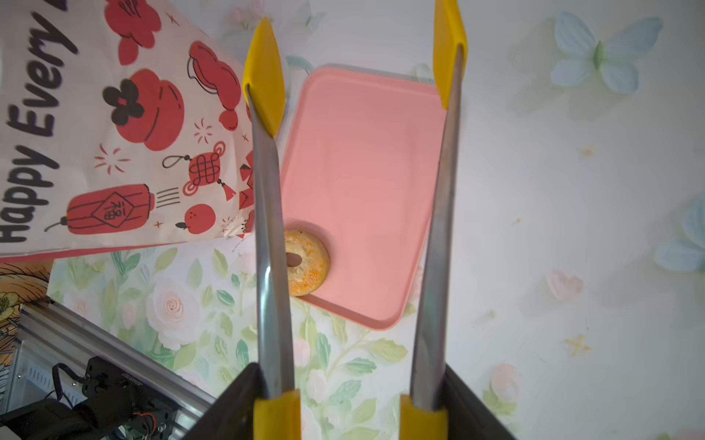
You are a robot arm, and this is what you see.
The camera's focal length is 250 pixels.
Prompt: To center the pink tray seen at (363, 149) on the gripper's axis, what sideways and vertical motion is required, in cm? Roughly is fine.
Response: Right 2 centimeters, up 3 centimeters

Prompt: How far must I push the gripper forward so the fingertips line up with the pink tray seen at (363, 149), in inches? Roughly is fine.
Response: 11 inches

